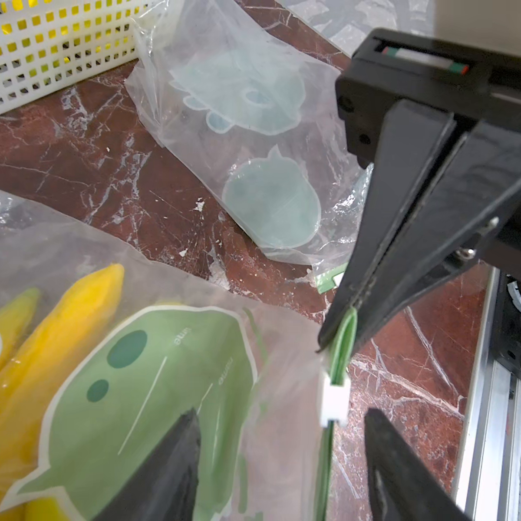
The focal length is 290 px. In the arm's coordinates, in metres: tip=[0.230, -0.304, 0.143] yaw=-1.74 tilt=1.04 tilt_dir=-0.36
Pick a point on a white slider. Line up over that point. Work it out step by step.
White slider: at (333, 401)
Spot straight below the gripper: (224, 435)
Offset right in the picture: about 0.010 m
Offset up in the picture: about 0.005 m
Picture right, in the arm's axes = (cos(yaw), sin(yaw)) = (cos(-1.74), sin(-1.74)) = (-0.168, -0.986)
Picture up, in the arm's axes = (-sin(yaw), cos(yaw)) = (0.986, -0.168)
Move = offset right * picture right + offset up * picture up = 0.010 * (-0.168, -0.986) + 0.005 * (0.986, -0.168) = (0.003, -0.011) m
Goal = tip + move = (0.230, -0.304) + (0.003, -0.011) = (0.233, -0.315) m
Length of the move = sqrt(0.003^2 + (-0.011)^2) = 0.011 m
Lined up already (within 0.02 m)? 0.011 < 0.02, so yes
